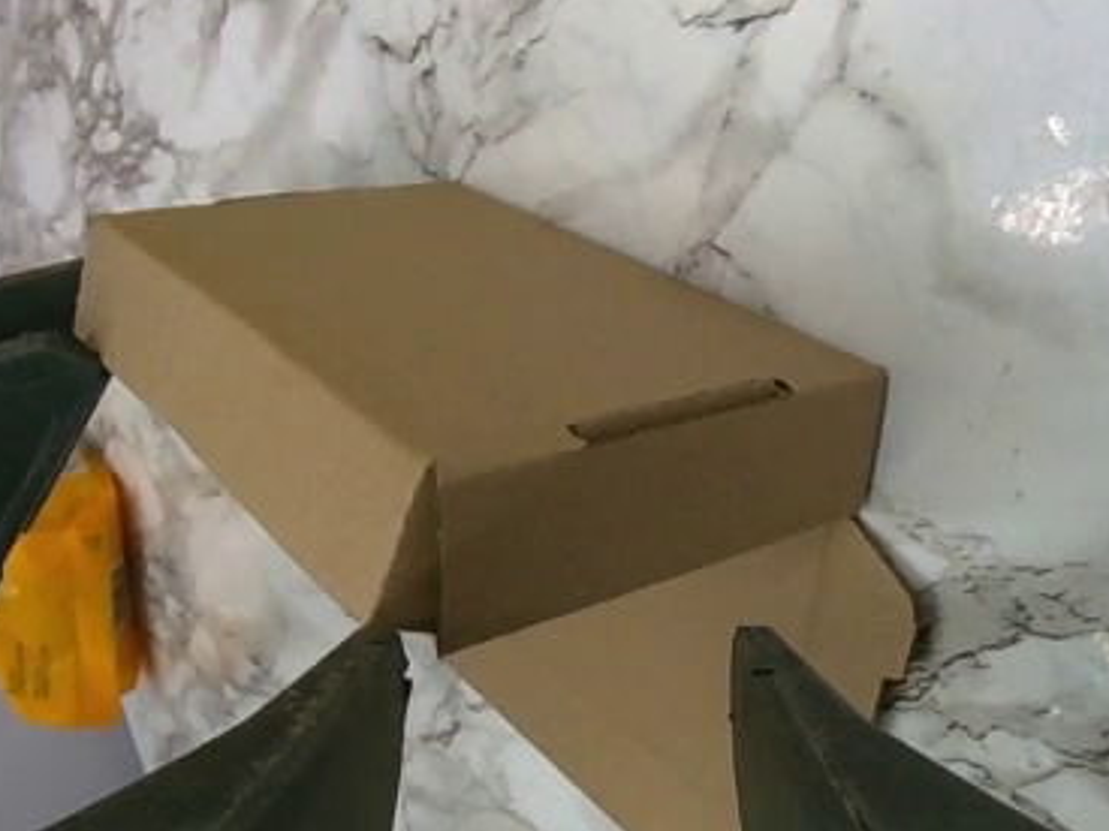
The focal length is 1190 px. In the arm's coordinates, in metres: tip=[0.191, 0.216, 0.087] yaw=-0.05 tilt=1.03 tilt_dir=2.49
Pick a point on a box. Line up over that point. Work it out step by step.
Box: at (534, 453)
Going straight down, the gripper lands at: (939, 527)
Error right in the picture ~ -0.008 m
Error up in the picture ~ 0.026 m
Picture right, in the arm's axes = (cos(yaw), sin(yaw)) = (cos(-0.05), sin(-0.05)) = (0.999, -0.050)
Picture up, in the arm's axes = (-sin(yaw), cos(yaw)) = (0.050, 0.999)
Move = error right * picture right + error up * picture up = -0.008 * (0.999, -0.050) + 0.026 * (0.050, 0.999) = (-0.007, 0.026) m
Goal = tip + move = (0.191, 0.216) + (-0.007, 0.026) = (0.184, 0.242) m
Length of the move = sqrt((-0.007)**2 + 0.026**2) = 0.027 m
Lined up to begin with (within 0.02 m)? 0.027 >= 0.02, so no
